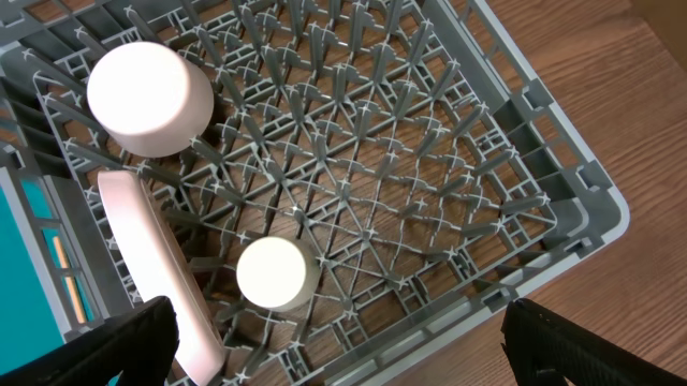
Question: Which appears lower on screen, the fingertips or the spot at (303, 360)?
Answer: The spot at (303, 360) is lower in the picture.

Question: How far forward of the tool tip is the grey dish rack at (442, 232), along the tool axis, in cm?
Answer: Estimated 27.1 cm.

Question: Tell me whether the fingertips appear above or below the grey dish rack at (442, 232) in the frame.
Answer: The fingertips appear below the grey dish rack at (442, 232) in the frame.

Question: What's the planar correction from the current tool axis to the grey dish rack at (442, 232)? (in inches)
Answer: Shift 4.5 in to the right and 5.4 in down.

